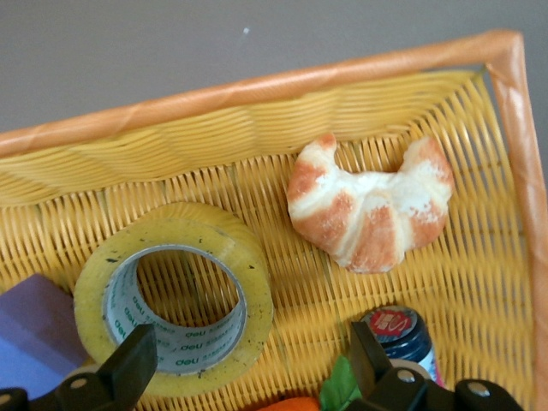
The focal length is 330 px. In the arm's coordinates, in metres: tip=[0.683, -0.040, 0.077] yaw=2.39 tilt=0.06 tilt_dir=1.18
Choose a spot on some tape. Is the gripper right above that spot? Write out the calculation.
Tape: at (258, 292)
Going straight down, the gripper lands at: (255, 303)
Error right in the image ≈ 0.002 m
Error up in the image ≈ 0.006 m
Image right, in the arm's axes = (cos(yaw), sin(yaw)) = (cos(2.39), sin(2.39)) = (-0.731, 0.683)
Image up, in the arm's axes = (-sin(yaw), cos(yaw)) = (-0.683, -0.731)
Move = error right × image right + error up × image up = 0.002 × (-0.731, 0.683) + 0.006 × (-0.683, -0.731) = (-0.006, -0.003) m
Target = tip + move = (0.683, -0.040) + (-0.006, -0.003) = (0.677, -0.043) m
Length of the move = √((-0.006)² + (-0.003)²) = 0.007 m
Lined up (within 0.02 m)? 0.007 < 0.02, so yes
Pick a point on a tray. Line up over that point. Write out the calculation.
Tray: at (258, 90)
Going straight down, the gripper lands at: (255, 303)
Error right in the image ≈ 0.005 m
Error up in the image ≈ 0.114 m
Image right, in the arm's axes = (cos(yaw), sin(yaw)) = (cos(2.39), sin(2.39)) = (-0.731, 0.683)
Image up, in the arm's axes = (-sin(yaw), cos(yaw)) = (-0.683, -0.731)
Move = error right × image right + error up × image up = 0.005 × (-0.731, 0.683) + 0.114 × (-0.683, -0.731) = (-0.082, -0.080) m
Target = tip + move = (0.683, -0.040) + (-0.082, -0.080) = (0.601, -0.120) m
Length of the move = √((-0.082)² + (-0.080)²) = 0.115 m
Lined up before the move (within 0.02 m)? 0.115 ≥ 0.02, so no
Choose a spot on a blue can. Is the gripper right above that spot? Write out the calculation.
Blue can: at (398, 335)
Going straight down, the gripper lands at: (255, 303)
Error right in the image ≈ 0.091 m
Error up in the image ≈ -0.033 m
Image right, in the arm's axes = (cos(yaw), sin(yaw)) = (cos(2.39), sin(2.39)) = (-0.731, 0.683)
Image up, in the arm's axes = (-sin(yaw), cos(yaw)) = (-0.683, -0.731)
Move = error right × image right + error up × image up = 0.091 × (-0.731, 0.683) + (-0.033) × (-0.683, -0.731) = (-0.044, 0.086) m
Target = tip + move = (0.683, -0.040) + (-0.044, 0.086) = (0.639, 0.046) m
Length of the move = √((-0.044)² + 0.086²) = 0.097 m
Lined up (within 0.02 m)? 0.097 ≥ 0.02, so no
